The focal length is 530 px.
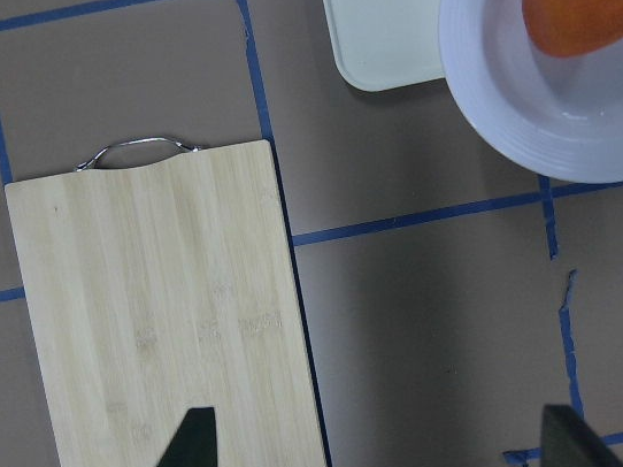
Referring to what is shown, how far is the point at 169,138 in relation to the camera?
1.599 ft

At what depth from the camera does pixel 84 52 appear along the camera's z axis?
48.7cm

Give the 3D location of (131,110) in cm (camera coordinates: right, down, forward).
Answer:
(-16.3, -11.1, 48.9)

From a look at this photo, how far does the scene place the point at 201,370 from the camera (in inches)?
19.39

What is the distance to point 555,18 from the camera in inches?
13.62

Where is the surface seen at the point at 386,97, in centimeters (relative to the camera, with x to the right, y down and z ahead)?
(6.8, -12.3, 47.7)

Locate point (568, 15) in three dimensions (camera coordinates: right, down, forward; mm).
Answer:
(168, -142, 340)

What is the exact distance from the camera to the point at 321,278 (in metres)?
0.493

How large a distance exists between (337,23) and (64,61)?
0.248 meters

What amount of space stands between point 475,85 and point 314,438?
336mm

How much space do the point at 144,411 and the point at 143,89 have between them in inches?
11.56

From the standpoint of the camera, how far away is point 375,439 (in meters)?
0.501

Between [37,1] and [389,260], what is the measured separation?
39.4 centimetres

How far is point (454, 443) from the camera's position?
1.632ft

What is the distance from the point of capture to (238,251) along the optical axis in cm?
48.4

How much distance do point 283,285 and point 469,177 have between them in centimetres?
19.5

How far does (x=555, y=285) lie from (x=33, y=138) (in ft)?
1.621

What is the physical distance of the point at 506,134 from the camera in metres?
0.384
